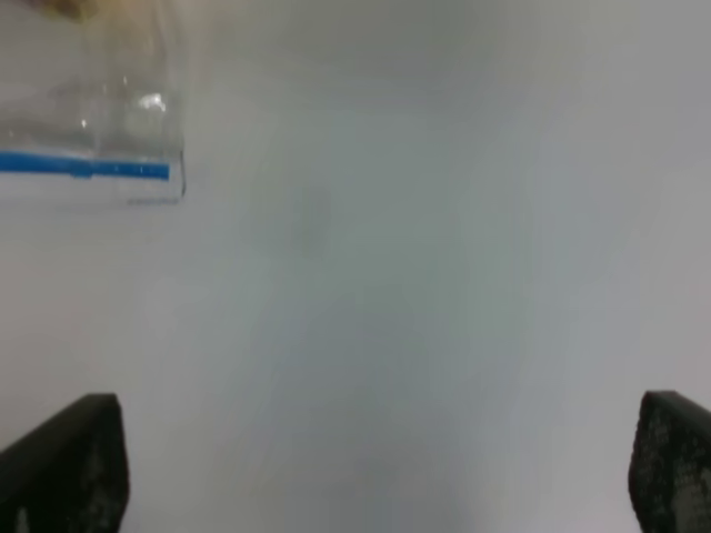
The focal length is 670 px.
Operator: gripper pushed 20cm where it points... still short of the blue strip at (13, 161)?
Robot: yes
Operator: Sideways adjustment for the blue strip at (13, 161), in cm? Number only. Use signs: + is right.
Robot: -19.3
